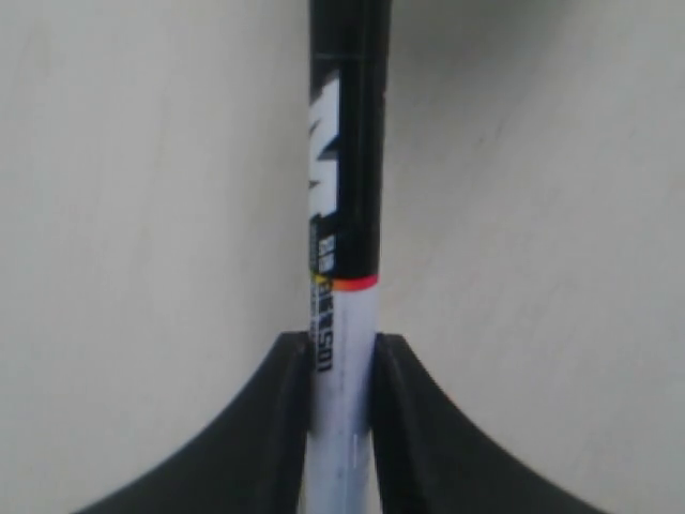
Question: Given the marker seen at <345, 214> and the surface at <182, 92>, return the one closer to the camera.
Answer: The marker seen at <345, 214> is closest.

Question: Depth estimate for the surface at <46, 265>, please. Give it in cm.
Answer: Somewhere near 16.9 cm.

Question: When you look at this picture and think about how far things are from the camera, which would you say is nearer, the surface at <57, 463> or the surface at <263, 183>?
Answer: The surface at <263, 183>, by the look of it.

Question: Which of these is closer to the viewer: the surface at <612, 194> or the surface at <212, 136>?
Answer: The surface at <612, 194> is nearer.

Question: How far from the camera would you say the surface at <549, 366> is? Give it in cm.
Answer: 13.8 cm or so.

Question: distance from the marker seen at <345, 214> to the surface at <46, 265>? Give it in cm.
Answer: My estimate is 12.1 cm.

